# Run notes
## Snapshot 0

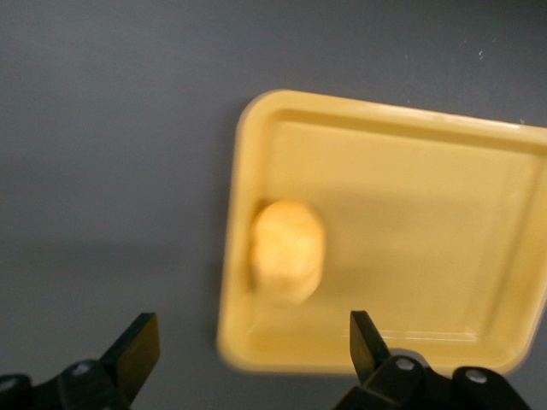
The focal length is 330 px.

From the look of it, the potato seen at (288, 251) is 10.8 inches from the camera.
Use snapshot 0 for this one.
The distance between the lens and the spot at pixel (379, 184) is 12.7 inches.
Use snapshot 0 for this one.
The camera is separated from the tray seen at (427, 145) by 12.5 inches.
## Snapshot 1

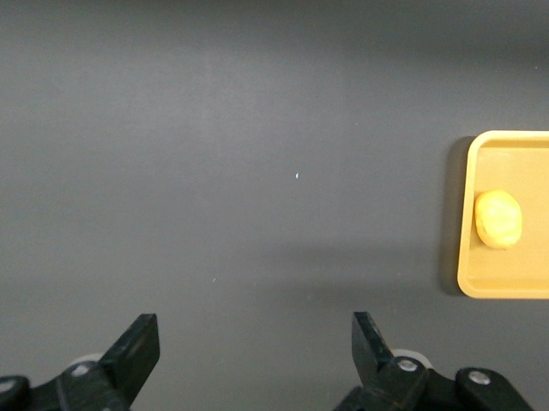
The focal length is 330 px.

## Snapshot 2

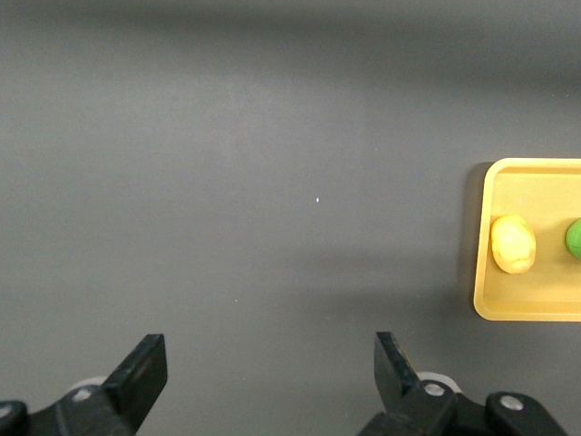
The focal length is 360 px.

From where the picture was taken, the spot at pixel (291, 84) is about 22.0 inches away.
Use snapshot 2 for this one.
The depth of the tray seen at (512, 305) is 23.4 inches.
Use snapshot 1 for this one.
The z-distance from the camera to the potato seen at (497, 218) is 19.1 inches.
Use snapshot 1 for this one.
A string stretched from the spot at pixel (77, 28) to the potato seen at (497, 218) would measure 27.0 inches.
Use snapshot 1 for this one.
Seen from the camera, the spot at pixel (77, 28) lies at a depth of 19.4 inches.
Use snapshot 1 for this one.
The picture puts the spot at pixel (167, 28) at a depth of 19.5 inches.
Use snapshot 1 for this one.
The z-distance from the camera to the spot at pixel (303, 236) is 21.3 inches.
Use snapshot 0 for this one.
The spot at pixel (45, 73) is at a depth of 10.6 inches.
